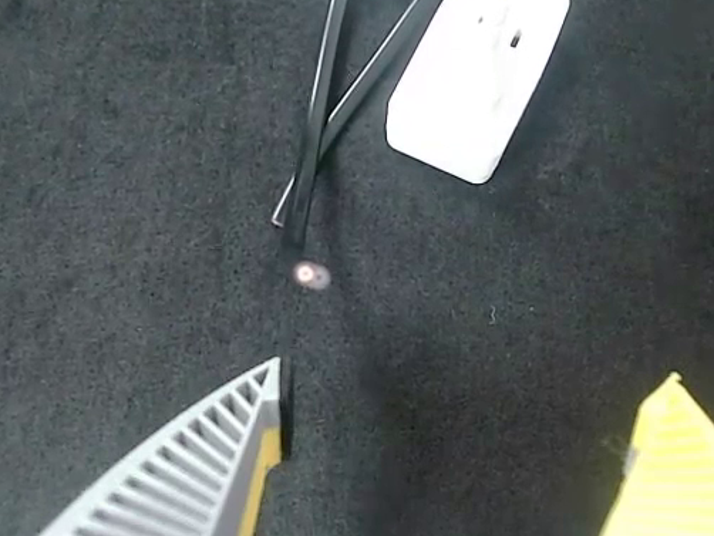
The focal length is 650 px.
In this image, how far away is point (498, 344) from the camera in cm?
16.1

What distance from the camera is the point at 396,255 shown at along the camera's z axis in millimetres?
167

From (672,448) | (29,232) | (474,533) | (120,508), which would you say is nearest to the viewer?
(120,508)

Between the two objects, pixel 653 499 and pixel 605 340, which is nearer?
pixel 653 499

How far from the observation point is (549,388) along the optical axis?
15.8 centimetres

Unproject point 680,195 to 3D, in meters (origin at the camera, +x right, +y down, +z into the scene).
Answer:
(0.081, -0.018, 0.168)

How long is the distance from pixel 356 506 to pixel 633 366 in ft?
0.24

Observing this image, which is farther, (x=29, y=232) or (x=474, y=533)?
(x=29, y=232)

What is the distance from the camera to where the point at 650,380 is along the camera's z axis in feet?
0.52

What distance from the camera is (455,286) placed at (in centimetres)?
16.5

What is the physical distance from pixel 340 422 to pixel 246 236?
0.177 feet

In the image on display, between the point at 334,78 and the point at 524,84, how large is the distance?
0.05 m

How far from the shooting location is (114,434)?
0.16m

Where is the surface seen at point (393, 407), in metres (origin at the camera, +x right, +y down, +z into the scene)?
(0.009, 0.034, 0.159)

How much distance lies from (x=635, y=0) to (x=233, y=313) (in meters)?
0.14

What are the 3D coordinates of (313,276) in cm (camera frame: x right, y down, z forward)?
(-1.1, 0.2, 16.6)

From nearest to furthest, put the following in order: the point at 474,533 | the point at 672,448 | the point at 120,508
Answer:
the point at 120,508, the point at 672,448, the point at 474,533

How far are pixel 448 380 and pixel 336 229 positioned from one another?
4.8cm

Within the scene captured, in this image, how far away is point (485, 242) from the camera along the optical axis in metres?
0.17

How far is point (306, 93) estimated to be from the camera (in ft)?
0.58

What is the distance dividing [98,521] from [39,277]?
101 millimetres

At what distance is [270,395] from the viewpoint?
4.52 inches

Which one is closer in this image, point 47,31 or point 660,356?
point 660,356
